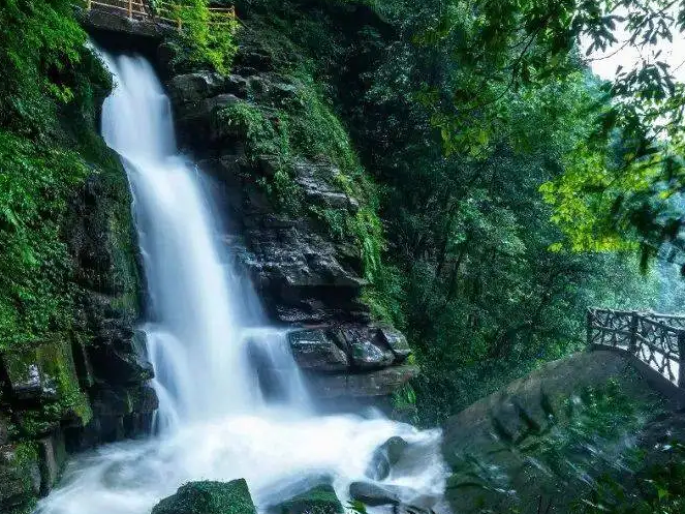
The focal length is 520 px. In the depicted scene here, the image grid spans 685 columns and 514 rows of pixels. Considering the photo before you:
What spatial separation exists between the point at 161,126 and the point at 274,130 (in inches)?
136

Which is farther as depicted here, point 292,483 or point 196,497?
point 292,483

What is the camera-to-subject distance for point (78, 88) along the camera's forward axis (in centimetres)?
1058

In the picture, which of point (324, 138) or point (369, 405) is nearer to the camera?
point (369, 405)

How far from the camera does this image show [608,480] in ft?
7.23

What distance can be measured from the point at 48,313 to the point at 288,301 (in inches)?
230

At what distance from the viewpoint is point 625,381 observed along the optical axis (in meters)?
9.55

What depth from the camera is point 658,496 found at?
2.44 meters

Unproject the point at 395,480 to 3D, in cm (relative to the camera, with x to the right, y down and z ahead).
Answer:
(92, 391, 911)

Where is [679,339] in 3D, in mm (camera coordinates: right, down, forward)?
(5317, 1306, 8340)

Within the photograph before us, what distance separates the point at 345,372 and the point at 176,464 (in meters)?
4.51

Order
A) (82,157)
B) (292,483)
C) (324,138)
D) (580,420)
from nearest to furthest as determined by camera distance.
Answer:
(580,420) < (292,483) < (82,157) < (324,138)

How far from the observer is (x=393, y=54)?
54.1 feet

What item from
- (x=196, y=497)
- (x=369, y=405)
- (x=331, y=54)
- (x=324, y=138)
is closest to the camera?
(x=196, y=497)

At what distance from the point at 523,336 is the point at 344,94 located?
10.6 metres

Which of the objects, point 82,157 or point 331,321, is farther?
point 331,321

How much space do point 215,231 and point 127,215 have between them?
2.92 metres

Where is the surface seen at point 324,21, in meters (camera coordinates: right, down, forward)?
(-0.67, -8.86, 19.50)

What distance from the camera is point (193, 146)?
48.9ft

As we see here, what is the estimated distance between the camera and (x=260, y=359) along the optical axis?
38.5 ft

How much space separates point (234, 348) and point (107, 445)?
129 inches

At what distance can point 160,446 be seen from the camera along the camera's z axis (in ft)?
30.5

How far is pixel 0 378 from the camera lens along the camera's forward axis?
684cm
